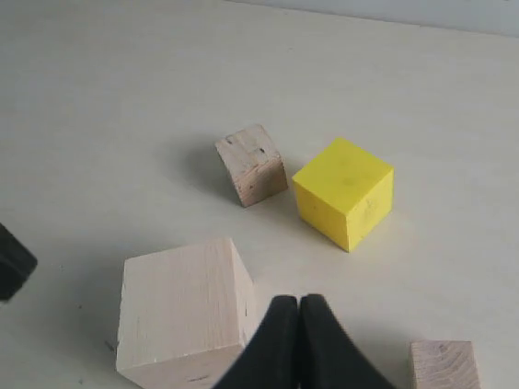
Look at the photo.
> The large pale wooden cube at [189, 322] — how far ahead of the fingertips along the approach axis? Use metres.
0.148 m.
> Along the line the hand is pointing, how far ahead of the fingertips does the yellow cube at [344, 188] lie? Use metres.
0.241 m.
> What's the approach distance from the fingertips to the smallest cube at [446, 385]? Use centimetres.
12.5 cm.
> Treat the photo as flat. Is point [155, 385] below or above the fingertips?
Below.
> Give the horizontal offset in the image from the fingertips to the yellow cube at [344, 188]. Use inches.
1.7 in to the right.
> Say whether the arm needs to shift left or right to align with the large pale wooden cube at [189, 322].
Left.
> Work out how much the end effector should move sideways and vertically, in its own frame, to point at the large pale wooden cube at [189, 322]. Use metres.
0.067 m to the left, 0.101 m down.
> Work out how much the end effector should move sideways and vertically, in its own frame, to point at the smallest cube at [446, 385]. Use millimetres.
96 mm to the right, 133 mm down.
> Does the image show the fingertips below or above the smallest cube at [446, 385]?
Above.
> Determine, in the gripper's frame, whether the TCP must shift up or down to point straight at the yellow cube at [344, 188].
Down.
